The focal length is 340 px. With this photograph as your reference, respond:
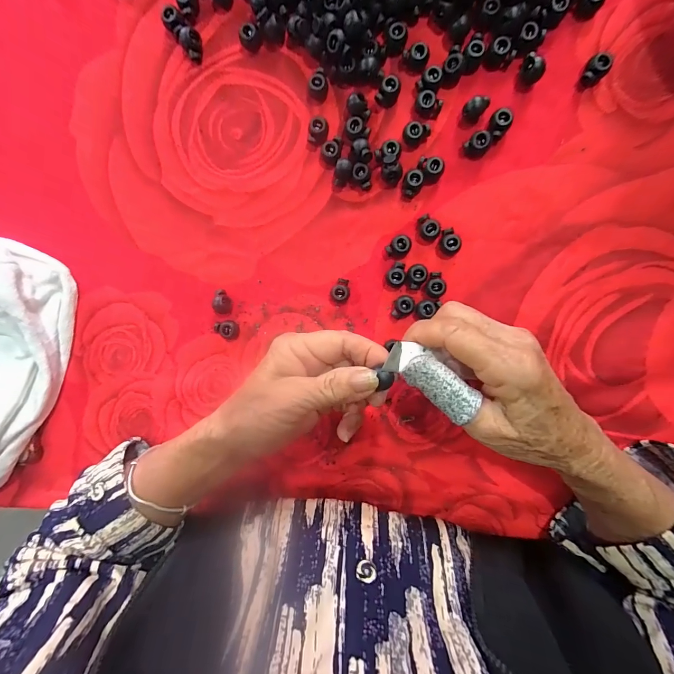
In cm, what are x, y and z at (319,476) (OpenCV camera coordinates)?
(-1.4, 11.6, 28.1)

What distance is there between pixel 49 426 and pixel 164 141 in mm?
263

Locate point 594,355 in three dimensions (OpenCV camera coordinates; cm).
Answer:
(19.4, 1.4, 25.3)

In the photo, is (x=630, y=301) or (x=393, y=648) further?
(x=630, y=301)

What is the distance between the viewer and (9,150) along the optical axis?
10.71 inches

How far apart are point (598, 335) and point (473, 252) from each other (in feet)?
0.366

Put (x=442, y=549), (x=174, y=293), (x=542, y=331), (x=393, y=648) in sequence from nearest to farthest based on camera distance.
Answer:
(x=393, y=648) < (x=442, y=549) < (x=542, y=331) < (x=174, y=293)

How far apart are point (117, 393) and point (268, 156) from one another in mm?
237

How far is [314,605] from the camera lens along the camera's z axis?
19.2 centimetres

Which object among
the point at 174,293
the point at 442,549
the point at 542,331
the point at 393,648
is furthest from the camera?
the point at 174,293

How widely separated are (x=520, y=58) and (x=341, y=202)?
0.158 meters

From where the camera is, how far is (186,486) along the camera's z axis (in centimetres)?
24.1

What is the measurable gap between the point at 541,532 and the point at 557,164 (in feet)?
0.917

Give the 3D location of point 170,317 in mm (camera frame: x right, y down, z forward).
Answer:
(-141, -17, 287)

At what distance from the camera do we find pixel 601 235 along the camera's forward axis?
0.812ft

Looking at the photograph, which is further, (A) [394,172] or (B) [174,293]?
(B) [174,293]

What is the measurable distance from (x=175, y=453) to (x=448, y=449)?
204 mm

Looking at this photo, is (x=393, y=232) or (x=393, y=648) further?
(x=393, y=232)

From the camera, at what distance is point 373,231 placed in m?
0.264

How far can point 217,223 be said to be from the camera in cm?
27.5

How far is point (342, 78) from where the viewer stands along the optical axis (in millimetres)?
253

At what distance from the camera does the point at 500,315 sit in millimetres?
259

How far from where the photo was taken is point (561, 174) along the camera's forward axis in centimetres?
24.6
